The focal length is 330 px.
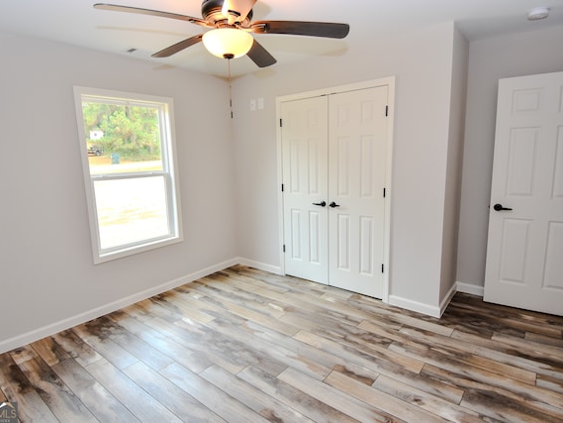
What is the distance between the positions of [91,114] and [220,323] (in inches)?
89.0

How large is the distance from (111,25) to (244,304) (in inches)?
106

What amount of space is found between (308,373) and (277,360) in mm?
269

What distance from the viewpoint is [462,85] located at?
3103mm

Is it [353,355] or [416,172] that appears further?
[416,172]

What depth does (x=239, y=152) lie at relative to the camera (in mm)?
4316

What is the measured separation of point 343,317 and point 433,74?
2.26 meters

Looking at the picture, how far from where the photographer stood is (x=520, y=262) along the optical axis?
313cm

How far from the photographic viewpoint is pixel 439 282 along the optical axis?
301cm

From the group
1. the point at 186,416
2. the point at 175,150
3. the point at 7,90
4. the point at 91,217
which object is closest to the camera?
the point at 186,416

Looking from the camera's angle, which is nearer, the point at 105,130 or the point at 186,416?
the point at 186,416

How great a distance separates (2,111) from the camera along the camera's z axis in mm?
2451

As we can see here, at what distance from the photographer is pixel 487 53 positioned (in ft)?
10.3

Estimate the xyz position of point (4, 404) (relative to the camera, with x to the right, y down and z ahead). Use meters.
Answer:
(-1.73, 1.20, 1.99)

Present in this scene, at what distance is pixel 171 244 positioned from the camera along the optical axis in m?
3.72

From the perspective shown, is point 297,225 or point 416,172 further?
point 297,225

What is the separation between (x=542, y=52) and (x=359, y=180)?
187 centimetres

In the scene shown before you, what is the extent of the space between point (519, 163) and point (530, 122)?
0.36 meters

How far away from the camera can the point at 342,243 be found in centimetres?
357

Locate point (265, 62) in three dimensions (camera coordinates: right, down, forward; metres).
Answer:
(-0.11, -1.04, 2.29)

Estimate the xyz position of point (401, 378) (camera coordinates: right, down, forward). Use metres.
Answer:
(0.80, 1.12, 2.22)

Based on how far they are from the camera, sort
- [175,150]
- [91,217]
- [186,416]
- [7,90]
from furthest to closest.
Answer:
1. [175,150]
2. [91,217]
3. [7,90]
4. [186,416]

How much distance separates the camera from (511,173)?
3058 mm
